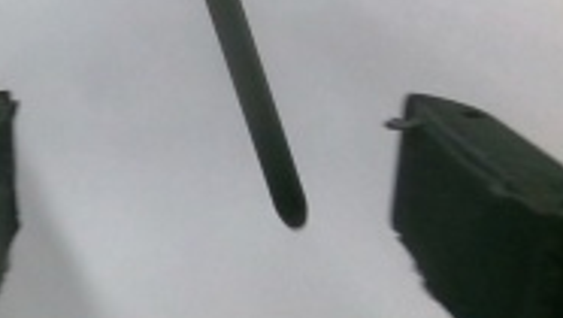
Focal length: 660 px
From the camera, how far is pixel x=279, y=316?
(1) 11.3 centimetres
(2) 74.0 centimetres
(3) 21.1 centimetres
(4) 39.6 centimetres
(3) 21.1 centimetres
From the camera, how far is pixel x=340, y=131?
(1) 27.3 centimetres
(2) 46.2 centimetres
(1) 27.3 centimetres
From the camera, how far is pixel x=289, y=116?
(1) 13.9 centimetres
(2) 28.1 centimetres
(2) 28.1 centimetres
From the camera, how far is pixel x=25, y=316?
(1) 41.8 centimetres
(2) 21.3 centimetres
(2) 21.3 centimetres
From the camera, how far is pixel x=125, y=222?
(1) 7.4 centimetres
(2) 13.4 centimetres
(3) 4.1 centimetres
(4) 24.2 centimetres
(4) 24.2 centimetres
